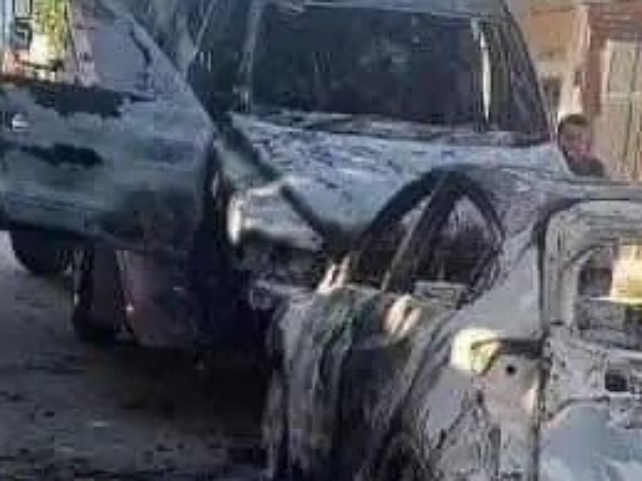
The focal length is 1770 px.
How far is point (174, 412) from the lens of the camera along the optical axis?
351 inches

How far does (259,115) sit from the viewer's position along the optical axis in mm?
9491

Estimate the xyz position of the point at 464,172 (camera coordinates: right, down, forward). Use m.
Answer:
(0.52, -0.25, 6.43)

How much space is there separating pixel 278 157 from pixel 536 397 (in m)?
3.90

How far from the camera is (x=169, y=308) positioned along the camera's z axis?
29.6 feet

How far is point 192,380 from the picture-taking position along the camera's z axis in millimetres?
9830

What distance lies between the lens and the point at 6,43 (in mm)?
10239

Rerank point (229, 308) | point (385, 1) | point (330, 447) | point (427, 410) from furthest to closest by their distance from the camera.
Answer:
point (385, 1), point (229, 308), point (330, 447), point (427, 410)

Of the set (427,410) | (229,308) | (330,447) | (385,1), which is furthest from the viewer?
(385,1)

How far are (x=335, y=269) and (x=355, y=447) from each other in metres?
1.40

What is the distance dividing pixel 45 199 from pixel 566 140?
363cm

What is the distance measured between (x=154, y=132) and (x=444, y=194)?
3013 mm

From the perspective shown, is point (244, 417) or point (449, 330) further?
point (244, 417)

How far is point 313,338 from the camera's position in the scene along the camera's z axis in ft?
23.1

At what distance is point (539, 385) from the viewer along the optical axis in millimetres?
5067

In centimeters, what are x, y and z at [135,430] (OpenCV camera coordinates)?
(-86, 89, 840)

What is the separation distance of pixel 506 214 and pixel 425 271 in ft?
2.42

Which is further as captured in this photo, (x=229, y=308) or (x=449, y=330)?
(x=229, y=308)

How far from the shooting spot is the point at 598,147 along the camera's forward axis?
27.9 meters

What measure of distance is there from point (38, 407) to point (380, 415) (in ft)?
10.6

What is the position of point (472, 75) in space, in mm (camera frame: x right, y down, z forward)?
(875, -955, 10227)

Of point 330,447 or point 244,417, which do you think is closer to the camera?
point 330,447

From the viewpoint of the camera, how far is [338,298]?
7063mm
